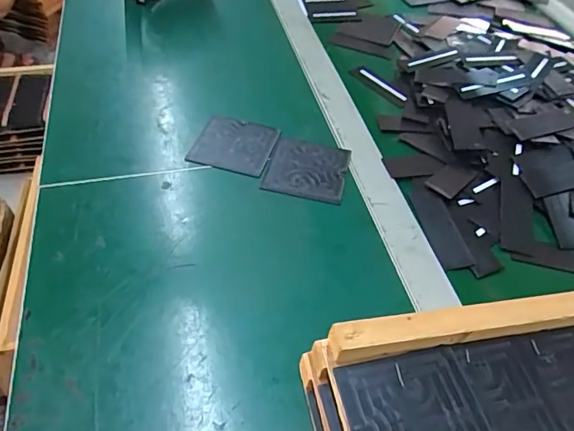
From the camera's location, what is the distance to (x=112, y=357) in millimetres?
338

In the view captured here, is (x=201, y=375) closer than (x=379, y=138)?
Yes

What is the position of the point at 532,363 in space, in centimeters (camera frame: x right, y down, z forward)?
(15.9, 9.6, 30.1)

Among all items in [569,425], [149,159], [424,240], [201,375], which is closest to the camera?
[569,425]

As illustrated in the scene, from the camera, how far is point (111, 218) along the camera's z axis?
417 millimetres

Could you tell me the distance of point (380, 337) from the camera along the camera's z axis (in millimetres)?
286

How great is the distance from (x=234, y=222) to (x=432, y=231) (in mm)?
184

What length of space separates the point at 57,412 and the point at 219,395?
10.7 centimetres

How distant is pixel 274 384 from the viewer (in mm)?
331

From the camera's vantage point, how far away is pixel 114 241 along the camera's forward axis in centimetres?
40.3

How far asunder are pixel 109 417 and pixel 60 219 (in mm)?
185

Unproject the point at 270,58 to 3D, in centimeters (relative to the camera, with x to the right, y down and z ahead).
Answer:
(-3.1, -30.2, 89.3)

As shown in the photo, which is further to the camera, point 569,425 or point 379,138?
point 379,138

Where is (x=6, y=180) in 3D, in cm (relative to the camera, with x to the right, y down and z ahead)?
(-83.7, -10.5, 138.7)

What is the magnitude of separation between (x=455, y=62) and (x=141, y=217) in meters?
0.443

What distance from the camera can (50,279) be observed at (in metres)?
0.374

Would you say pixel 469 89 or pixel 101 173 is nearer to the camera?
pixel 101 173

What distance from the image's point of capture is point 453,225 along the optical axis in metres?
0.434

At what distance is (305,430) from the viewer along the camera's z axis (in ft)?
1.022

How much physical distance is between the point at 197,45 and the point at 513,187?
0.592 meters

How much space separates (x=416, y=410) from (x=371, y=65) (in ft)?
1.559

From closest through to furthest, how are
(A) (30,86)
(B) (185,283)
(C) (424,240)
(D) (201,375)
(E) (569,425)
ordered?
(E) (569,425) < (D) (201,375) < (B) (185,283) < (C) (424,240) < (A) (30,86)

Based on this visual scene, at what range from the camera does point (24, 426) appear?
0.303 m
